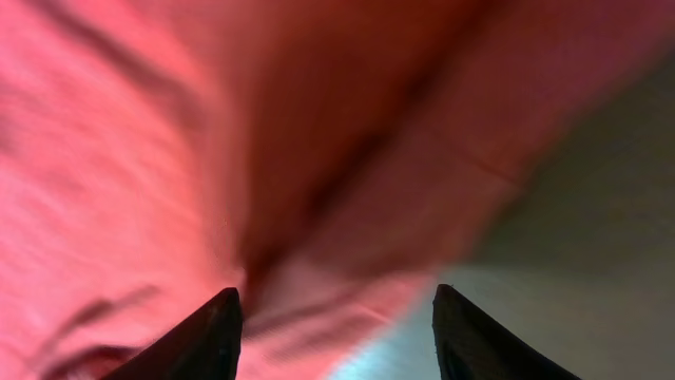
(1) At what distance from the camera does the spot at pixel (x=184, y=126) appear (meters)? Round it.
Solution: Close to 0.12 meters.
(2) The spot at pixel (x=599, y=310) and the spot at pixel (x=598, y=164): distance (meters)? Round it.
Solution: Straight line: 0.05 meters.
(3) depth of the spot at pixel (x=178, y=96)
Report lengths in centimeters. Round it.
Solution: Around 11 centimeters.
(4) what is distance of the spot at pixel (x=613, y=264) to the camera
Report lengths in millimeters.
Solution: About 101 millimeters from the camera.
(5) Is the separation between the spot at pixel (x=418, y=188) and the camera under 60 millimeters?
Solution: Nope.
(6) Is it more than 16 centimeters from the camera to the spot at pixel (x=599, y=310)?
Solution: Nope.
